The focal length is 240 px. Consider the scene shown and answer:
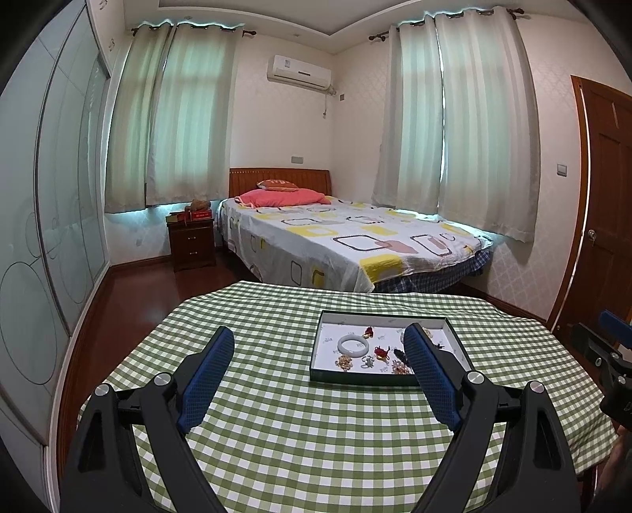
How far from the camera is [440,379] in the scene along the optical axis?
0.075 metres

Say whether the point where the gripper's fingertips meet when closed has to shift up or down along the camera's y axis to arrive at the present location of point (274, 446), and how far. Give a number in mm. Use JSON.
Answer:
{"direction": "down", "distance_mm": 231}

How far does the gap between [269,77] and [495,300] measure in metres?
3.315

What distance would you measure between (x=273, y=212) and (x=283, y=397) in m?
1.675

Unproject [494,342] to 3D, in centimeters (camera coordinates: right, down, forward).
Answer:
(46.5, 20.9, 49.8)

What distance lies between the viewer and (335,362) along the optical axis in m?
0.464

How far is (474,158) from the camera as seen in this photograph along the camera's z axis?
149.7cm

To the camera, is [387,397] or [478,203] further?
[478,203]

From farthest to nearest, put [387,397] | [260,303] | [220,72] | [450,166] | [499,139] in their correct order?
[220,72]
[450,166]
[499,139]
[260,303]
[387,397]

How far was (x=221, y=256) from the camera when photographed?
248.2 centimetres

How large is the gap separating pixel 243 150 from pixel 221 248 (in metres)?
1.128

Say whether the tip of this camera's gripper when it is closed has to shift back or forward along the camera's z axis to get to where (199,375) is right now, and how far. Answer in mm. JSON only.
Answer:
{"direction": "back", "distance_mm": 54}

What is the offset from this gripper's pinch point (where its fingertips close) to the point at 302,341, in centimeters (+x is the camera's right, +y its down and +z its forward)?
(-3.9, 13.9, 39.7)

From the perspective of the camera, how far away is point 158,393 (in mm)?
60

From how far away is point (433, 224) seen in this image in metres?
1.762

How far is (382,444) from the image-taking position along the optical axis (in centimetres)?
28.1

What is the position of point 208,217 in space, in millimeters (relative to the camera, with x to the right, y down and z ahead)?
(-1042, -439, 2083)

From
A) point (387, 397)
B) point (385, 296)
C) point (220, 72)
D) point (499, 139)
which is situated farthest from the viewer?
point (220, 72)

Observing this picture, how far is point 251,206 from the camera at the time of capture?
209.9 cm

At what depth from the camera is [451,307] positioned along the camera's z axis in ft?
2.351

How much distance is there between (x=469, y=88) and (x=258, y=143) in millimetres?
2277

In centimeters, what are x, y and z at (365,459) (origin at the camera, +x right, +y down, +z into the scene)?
(6.6, 27.9, 25.9)

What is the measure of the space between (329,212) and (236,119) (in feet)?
5.150

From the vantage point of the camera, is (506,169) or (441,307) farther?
(506,169)

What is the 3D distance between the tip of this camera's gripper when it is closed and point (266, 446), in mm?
283

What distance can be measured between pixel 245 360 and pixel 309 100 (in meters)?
3.204

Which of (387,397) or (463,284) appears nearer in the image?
(387,397)
